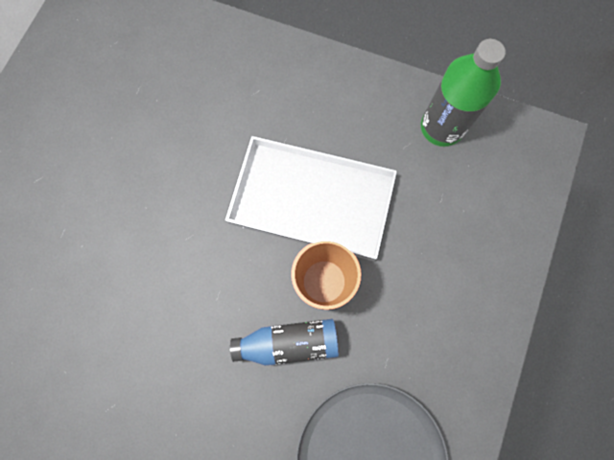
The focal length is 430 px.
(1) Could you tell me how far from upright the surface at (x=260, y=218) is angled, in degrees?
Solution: ~90 deg
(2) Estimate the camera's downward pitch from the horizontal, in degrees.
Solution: ~77 deg
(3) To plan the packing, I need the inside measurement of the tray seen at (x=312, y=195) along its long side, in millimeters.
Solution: ~210 millimetres
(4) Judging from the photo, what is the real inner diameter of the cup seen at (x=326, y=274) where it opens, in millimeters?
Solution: ~76 millimetres
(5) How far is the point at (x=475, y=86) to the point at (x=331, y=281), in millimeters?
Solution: ~305 millimetres
